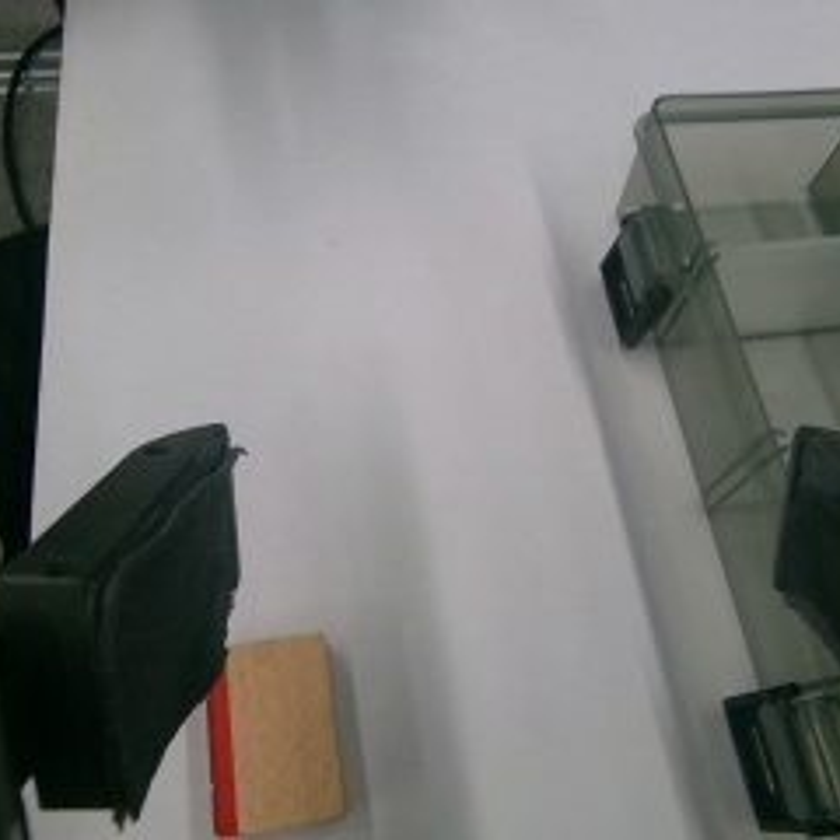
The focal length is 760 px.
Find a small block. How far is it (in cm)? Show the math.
Position in the image: (281, 733)
Edges: (207, 742), (336, 727)
Size in pixels = sqrt((336 - 207)**2 + (742 - 727)**2) = 130 px
True size ~ 2.5 cm
Depth = focal length * true size / size in pixels = 760 * 2.5 / 130 = 14.6 cm
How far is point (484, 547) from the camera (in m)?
0.184
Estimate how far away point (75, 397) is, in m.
0.194
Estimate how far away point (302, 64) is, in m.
0.252
